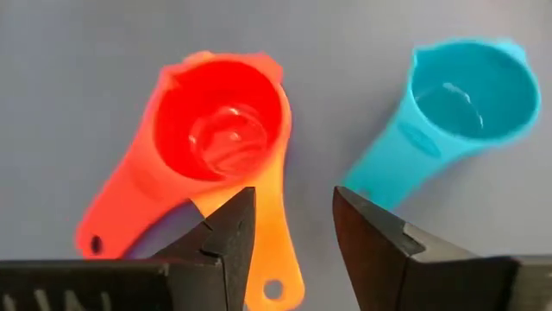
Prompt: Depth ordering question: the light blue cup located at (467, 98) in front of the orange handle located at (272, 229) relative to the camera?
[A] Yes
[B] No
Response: [B] No

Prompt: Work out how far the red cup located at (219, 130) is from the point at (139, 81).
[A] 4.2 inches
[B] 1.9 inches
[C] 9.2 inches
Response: [A] 4.2 inches

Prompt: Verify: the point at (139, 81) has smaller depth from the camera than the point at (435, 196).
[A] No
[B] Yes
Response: [A] No

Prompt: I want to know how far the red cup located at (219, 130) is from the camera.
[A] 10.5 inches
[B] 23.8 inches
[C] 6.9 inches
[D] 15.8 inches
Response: [C] 6.9 inches

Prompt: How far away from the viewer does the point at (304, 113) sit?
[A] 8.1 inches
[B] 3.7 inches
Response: [A] 8.1 inches

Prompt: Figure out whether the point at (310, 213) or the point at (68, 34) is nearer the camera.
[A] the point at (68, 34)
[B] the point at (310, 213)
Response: [B] the point at (310, 213)

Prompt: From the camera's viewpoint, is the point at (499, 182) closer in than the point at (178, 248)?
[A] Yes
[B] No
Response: [B] No

